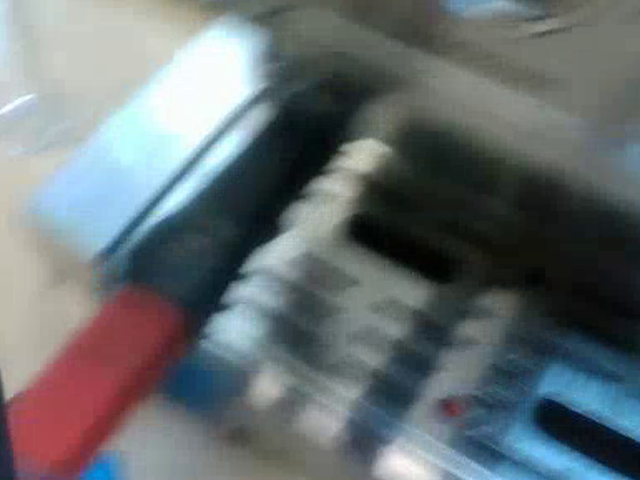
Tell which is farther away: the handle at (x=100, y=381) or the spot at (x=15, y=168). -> spot at (x=15, y=168)
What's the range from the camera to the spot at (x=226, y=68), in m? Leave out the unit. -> 0.510
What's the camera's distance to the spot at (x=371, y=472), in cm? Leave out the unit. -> 38.2
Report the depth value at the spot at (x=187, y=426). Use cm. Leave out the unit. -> 45.1
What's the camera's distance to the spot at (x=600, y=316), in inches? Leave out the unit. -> 16.1
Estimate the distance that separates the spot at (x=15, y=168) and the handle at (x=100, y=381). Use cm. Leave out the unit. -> 32.7
